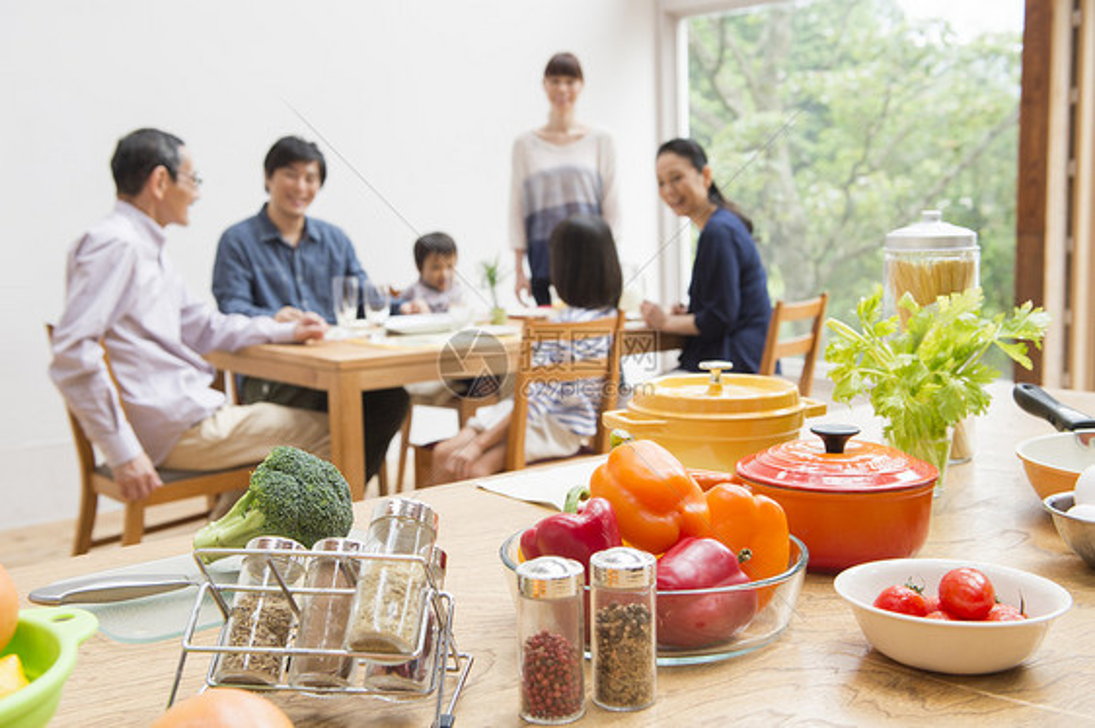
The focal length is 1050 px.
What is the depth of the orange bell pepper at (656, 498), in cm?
79.8
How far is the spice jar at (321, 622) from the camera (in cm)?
67.8
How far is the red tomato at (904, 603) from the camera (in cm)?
76.6
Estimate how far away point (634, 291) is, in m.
3.227
